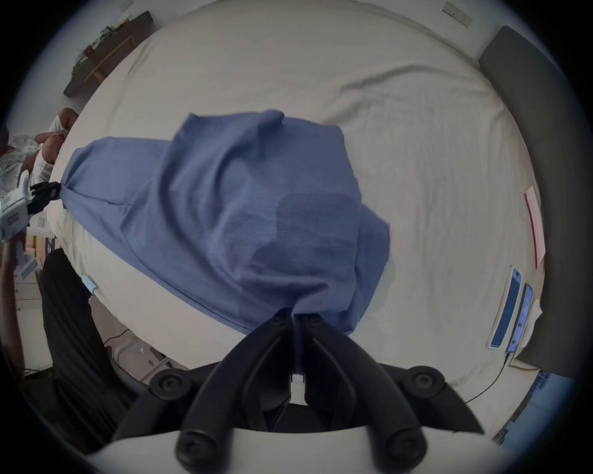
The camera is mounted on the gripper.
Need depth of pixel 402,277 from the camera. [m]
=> 0.156
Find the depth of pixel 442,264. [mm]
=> 153
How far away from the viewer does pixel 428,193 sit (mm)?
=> 160
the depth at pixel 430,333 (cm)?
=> 14.7
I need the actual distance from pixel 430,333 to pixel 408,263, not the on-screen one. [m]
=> 0.097
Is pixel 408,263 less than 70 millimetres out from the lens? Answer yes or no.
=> No.
